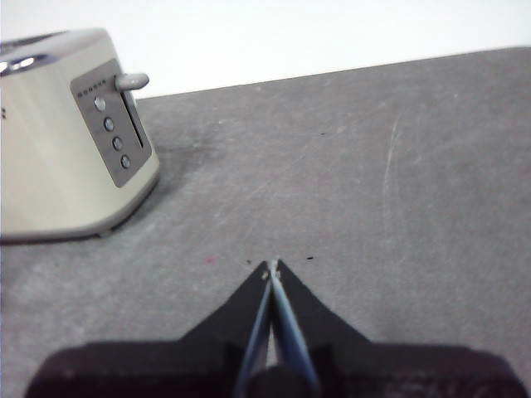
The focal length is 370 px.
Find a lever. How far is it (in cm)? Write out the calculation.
Location: (126, 82)
Opposite edges: (114, 84), (148, 78)
Span in pixels = √((148 − 114)² + (84 − 78)²) = 35 px
Physical span ≈ 3.3 cm
Depth = focal length × physical span / span in pixels = 370 × 3.3 / 35 = 34.9 cm
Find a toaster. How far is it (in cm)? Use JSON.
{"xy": [80, 161], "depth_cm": 34.1}
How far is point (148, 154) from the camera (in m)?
0.430
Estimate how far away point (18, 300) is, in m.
0.331
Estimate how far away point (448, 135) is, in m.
0.437
